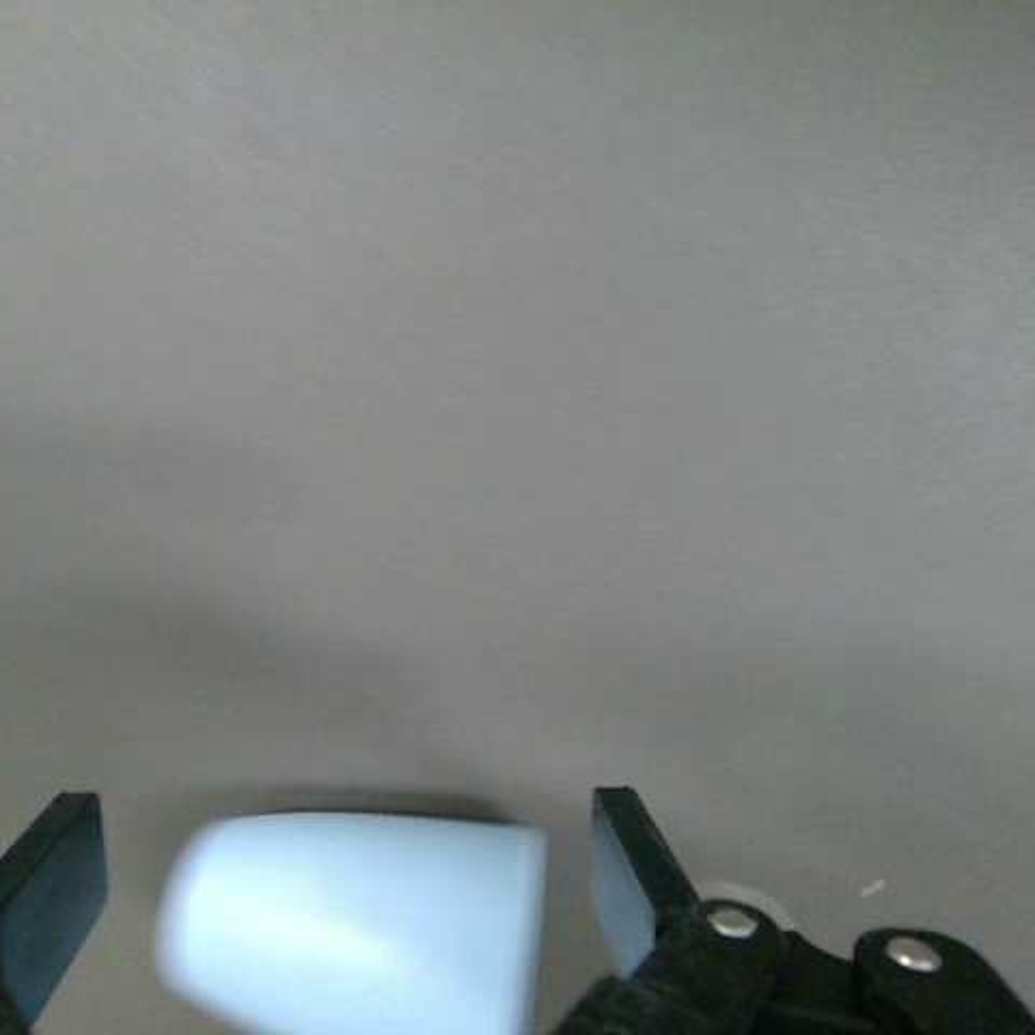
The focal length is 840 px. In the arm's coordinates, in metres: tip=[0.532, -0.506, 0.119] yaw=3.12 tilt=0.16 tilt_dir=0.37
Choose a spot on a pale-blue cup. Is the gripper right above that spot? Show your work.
Pale-blue cup: at (354, 921)
Where the gripper would land: (425, 655)
Gap right in the image ≈ -0.014 m
Gap up in the image ≈ -0.058 m
Image right, in the arm's axes = (cos(yaw), sin(yaw)) = (cos(3.12), sin(3.12)) = (-1.000, 0.022)
Image up, in the arm's axes = (-sin(yaw), cos(yaw)) = (-0.022, -1.000)
Move = gap right × image right + gap up × image up = -0.014 × (-1.000, 0.022) + (-0.058) × (-0.022, -1.000) = (0.015, 0.058) m
Goal = tip + move = (0.532, -0.506) + (0.015, 0.058) = (0.547, -0.448) m
Distance to move = √(0.015² + 0.058²) = 0.060 m
Lined up (within 0.02 m)? 0.060 ≥ 0.02, so no
